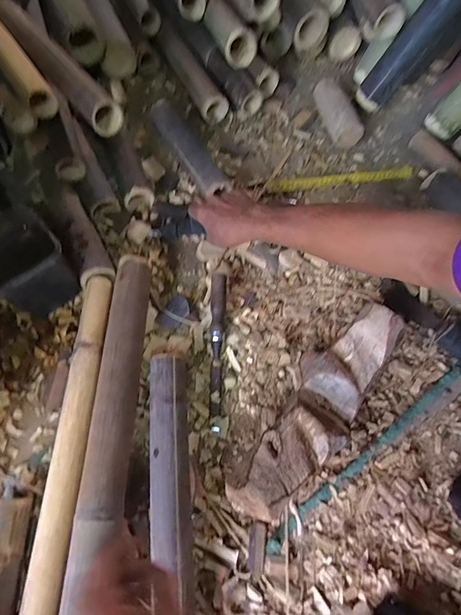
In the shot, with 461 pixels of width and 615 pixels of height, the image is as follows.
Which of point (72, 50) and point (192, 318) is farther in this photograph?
point (72, 50)

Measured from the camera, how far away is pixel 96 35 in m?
0.687

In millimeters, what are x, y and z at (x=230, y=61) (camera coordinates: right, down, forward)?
(0, -462, 662)

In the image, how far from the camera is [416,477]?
0.474 meters

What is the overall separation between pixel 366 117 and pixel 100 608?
0.936 meters

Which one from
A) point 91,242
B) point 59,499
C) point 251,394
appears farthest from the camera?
point 91,242

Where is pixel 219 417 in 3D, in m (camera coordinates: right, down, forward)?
(-0.015, 0.158, 0.507)

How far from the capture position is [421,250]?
333 millimetres

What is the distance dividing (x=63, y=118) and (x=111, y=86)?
0.223 meters

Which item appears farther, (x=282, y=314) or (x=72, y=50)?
(x=72, y=50)

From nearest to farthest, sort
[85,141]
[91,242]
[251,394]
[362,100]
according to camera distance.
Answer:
1. [251,394]
2. [91,242]
3. [85,141]
4. [362,100]

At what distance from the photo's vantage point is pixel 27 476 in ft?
1.537

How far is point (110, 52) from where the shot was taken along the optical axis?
0.740 meters

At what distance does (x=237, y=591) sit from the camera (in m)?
0.415

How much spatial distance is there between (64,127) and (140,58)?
0.331m

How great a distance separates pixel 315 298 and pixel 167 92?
598 mm

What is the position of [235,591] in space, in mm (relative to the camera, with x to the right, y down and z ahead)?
(6, 334, 415)

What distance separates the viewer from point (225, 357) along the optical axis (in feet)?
1.767

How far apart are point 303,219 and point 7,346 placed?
0.479 metres

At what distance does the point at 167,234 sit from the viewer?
24.53 inches

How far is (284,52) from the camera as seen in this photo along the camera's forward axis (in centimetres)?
84.4

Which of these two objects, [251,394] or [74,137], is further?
[74,137]

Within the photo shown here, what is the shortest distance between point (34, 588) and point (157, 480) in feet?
0.542
